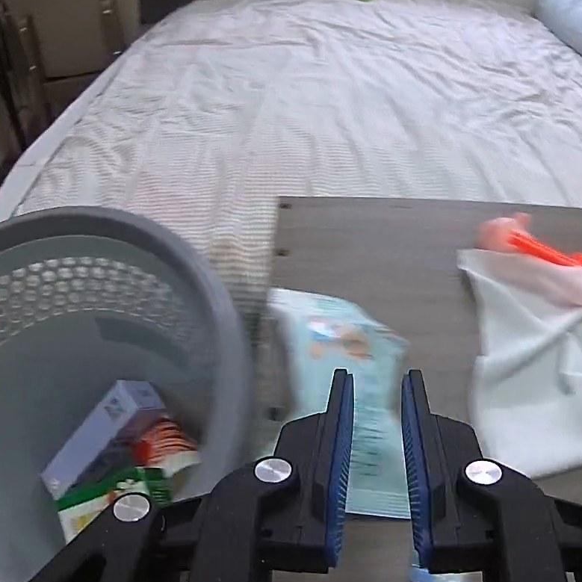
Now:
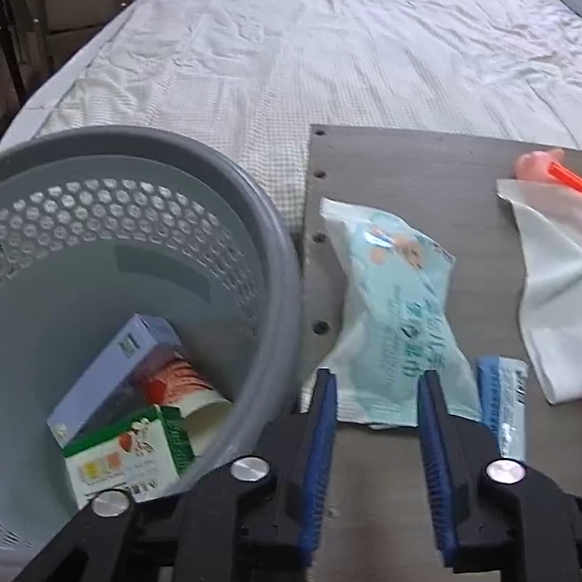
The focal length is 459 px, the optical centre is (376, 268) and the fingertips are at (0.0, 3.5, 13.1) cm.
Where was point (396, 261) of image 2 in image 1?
[336, 354]
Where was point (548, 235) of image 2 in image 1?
[508, 309]
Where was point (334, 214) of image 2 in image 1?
[283, 303]
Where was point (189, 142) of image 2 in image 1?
[154, 227]
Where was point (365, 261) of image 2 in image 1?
[303, 357]
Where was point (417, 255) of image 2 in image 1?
[362, 344]
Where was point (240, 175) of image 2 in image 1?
[199, 261]
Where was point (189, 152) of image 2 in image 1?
[154, 238]
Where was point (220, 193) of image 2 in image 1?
[183, 277]
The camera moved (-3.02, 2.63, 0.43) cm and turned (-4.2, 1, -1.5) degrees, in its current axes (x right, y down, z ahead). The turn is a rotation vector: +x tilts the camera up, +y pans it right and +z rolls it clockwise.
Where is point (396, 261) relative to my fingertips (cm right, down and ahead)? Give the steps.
In image 1: (336, 354)
Lens distortion: small
With the camera's turn undone = (336, 354) rotated by (4.2, -1, 1.5) degrees = (327, 319)
Shift in x = 327 − 396 = -69 px
Pixels from centre = 327 − 376 = -49 px
Depth = (focal length × move right − pixels from centre × move ahead) / shift = (459 × (-3.02) − (-49) × 0.43) / (-69) = (-1386.18 − (-21.07)) / (-69) = -1365.11 / (-69) = 19.8 cm
Right of the camera = (x − centre x) × depth / focal length = (396 − 376) × 19.8 / 459 = 0.9 cm
Down from the camera = (y − centre y) × depth / focal length = (261 − 268) × 19.8 / 459 = -0.3 cm
From the fingertips = (right, down, depth) − fingertips = (0.9, -0.3, 19.8) − (0.0, 3.5, 13.1) = (0.9, -3.8, 6.7) cm
Between the fingers? no
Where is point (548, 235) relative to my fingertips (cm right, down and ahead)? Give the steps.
In image 1: (508, 309)
Lens distortion: too large to triangulate
Depth by eye ≈ 26.5 cm
Right of the camera ≈ 10.4 cm
Down from the camera ≈ -2.0 cm
From the fingertips = (right, down, depth) − fingertips = (10.4, -2.0, 26.5) − (0.0, 3.5, 13.1) = (10.4, -5.5, 13.4) cm
Between the fingers? no
